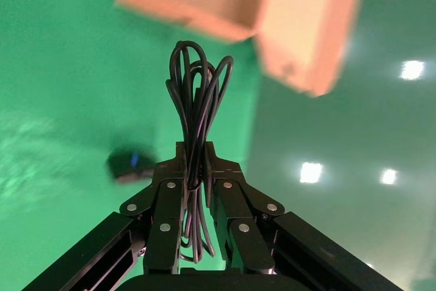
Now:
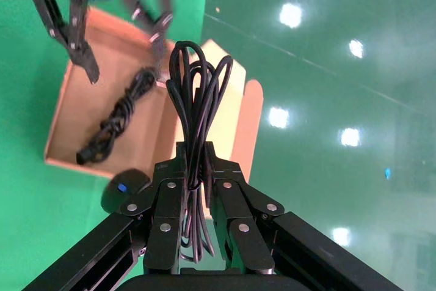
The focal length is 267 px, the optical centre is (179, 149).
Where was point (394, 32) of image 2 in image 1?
out of view
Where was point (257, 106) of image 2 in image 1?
out of view
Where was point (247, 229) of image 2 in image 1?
on the gripper
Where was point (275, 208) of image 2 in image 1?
on the gripper
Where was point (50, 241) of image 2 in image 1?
[125, 103]
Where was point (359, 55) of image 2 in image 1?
out of view
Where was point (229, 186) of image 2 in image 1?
on the gripper
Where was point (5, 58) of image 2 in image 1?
out of view
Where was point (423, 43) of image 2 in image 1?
out of view
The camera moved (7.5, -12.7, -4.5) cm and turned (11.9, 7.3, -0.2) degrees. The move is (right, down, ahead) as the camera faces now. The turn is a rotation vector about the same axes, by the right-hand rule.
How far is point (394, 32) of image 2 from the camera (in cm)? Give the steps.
Same point in image 1: out of view, so can't triangulate
Depth: about 88.0 cm
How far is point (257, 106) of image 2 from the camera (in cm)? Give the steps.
Same point in image 1: out of view, so can't triangulate
Depth: about 59.1 cm
